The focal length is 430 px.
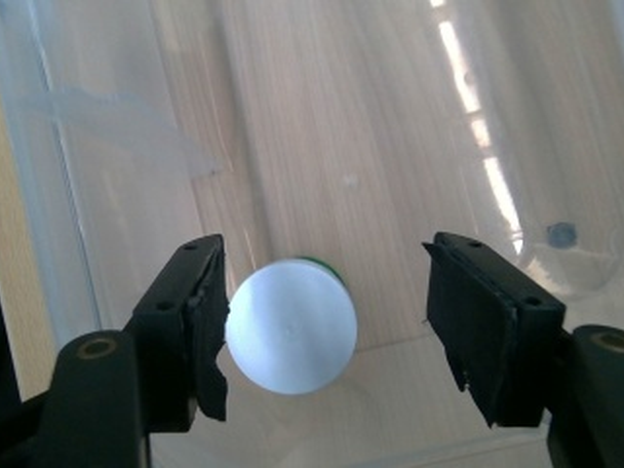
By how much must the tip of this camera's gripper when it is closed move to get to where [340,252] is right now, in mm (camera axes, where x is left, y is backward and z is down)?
(-8, -73, 1)

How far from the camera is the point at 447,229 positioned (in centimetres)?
18.5

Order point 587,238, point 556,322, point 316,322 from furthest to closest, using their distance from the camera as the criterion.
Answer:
point 587,238, point 316,322, point 556,322

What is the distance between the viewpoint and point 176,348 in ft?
0.225

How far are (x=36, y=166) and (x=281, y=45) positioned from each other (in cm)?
12.7

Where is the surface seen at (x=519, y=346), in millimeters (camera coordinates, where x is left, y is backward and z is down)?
(-33, -70, 18)

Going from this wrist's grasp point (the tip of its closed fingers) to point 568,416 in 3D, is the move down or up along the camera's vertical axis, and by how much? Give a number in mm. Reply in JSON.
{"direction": "down", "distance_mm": 21}

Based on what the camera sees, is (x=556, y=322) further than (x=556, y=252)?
No

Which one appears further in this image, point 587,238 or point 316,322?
point 587,238

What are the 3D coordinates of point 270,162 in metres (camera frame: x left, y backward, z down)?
(0.019, -0.188, -0.032)

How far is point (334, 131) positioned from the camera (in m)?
0.187

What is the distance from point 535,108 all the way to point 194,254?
0.537ft

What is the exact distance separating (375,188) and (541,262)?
3.01 inches

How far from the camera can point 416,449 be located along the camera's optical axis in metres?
0.183

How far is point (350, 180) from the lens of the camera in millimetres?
186

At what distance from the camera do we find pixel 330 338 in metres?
0.128

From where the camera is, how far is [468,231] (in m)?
0.184

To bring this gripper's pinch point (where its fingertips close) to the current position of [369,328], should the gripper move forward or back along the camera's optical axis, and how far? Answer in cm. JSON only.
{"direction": "forward", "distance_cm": 7.2}

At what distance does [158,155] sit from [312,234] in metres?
0.079

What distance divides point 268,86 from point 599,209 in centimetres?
15.2

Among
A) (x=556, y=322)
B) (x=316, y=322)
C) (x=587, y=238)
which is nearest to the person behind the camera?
(x=556, y=322)

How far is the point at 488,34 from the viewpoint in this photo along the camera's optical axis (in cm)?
18.6

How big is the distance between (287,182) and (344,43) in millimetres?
66

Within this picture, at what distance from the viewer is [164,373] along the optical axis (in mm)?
69

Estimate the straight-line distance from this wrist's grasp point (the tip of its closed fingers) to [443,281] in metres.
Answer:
0.031

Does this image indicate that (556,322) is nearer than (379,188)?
Yes

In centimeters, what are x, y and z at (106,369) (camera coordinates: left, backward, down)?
(2.9, -5.9, 1.9)
